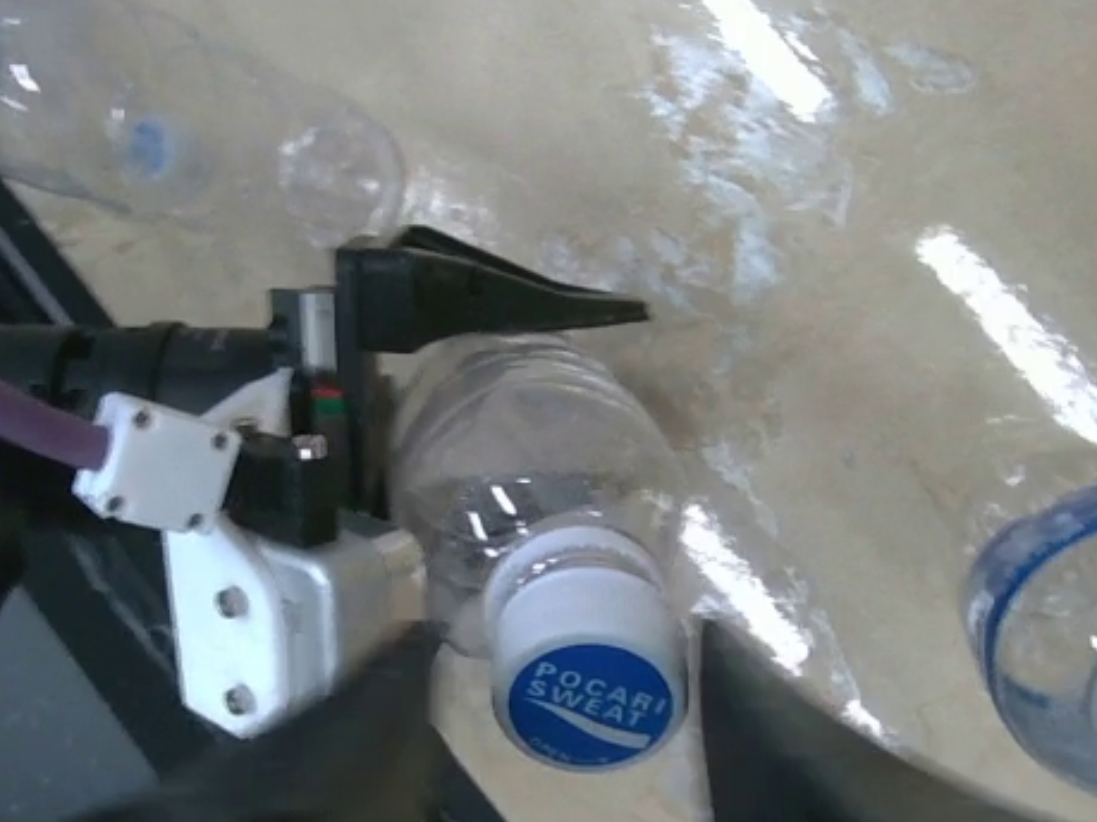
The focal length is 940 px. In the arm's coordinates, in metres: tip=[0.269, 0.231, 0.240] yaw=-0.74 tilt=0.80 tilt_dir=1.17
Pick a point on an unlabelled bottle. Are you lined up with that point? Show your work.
Unlabelled bottle: pixel (507, 445)
Spot straight below the gripper: (564, 631)
Offset right in the image ~ -0.024 m
Offset up in the image ~ 0.027 m
Image right, in the arm's axes = (cos(yaw), sin(yaw)) = (cos(-0.74), sin(-0.74)) = (0.738, -0.674)
Image up, in the arm's axes = (-sin(yaw), cos(yaw)) = (0.674, 0.738)
Move = offset right * image right + offset up * image up = -0.024 * (0.738, -0.674) + 0.027 * (0.674, 0.738) = (0.000, 0.036) m
New position = tip + move = (0.269, 0.231) + (0.000, 0.036) = (0.269, 0.267) m
Length of the move = sqrt(0.000**2 + 0.036**2) = 0.036 m
Lined up (within 0.02 m)? 0.036 >= 0.02, so no
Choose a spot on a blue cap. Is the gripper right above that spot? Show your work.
Blue cap: pixel (591, 679)
Spot straight below the gripper: (564, 631)
Offset right in the image ~ 0.008 m
Offset up in the image ~ -0.004 m
Image right, in the arm's axes = (cos(yaw), sin(yaw)) = (cos(-0.74), sin(-0.74)) = (0.738, -0.674)
Image up, in the arm's axes = (-sin(yaw), cos(yaw)) = (0.674, 0.738)
Move = offset right * image right + offset up * image up = 0.008 * (0.738, -0.674) + (-0.004) * (0.674, 0.738) = (0.003, -0.008) m
New position = tip + move = (0.269, 0.231) + (0.003, -0.008) = (0.272, 0.223) m
Length of the move = sqrt(0.003**2 + (-0.008)**2) = 0.009 m
Lined up (within 0.02 m)? 0.009 < 0.02, so yes
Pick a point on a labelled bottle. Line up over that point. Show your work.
Labelled bottle: pixel (1093, 624)
Spot straight below the gripper: (564, 631)
Offset right in the image ~ 0.087 m
Offset up in the image ~ -0.007 m
Image right, in the arm's axes = (cos(yaw), sin(yaw)) = (cos(-0.74), sin(-0.74)) = (0.738, -0.674)
Image up, in the arm's axes = (-sin(yaw), cos(yaw)) = (0.674, 0.738)
Move = offset right * image right + offset up * image up = 0.087 * (0.738, -0.674) + (-0.007) * (0.674, 0.738) = (0.059, -0.064) m
New position = tip + move = (0.269, 0.231) + (0.059, -0.064) = (0.328, 0.167) m
Length of the move = sqrt(0.059**2 + (-0.064)**2) = 0.087 m
Lined up before the move (within 0.02 m)? 0.087 >= 0.02, so no
